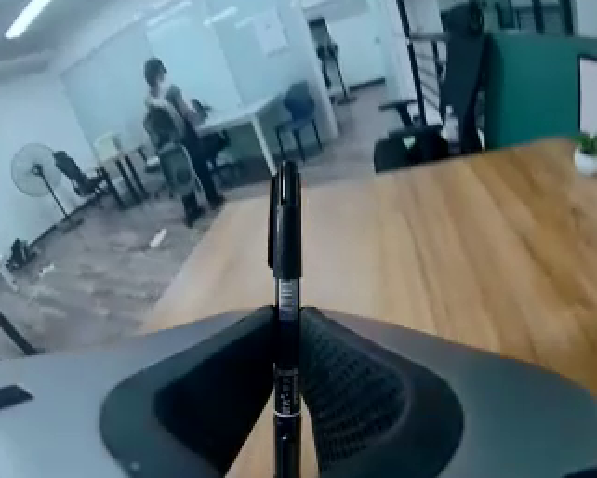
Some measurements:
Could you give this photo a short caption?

Gripper holding a pen in an office

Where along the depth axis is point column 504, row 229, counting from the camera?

Around 0.44 m

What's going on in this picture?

A gripper with dark, textured pads holds a black pen upright by a wooden table, while someone stands near chairs and a white desk in the office behind.

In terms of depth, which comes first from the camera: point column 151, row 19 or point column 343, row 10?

Point column 151, row 19

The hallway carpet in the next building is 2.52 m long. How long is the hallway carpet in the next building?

The hallway carpet is 2.52 m long.

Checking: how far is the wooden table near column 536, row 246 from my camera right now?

Around 0.39 m

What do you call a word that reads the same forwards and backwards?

A palindrome

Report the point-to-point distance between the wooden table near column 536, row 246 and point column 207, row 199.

Around 2.87 m

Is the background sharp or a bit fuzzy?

A bit fuzzy

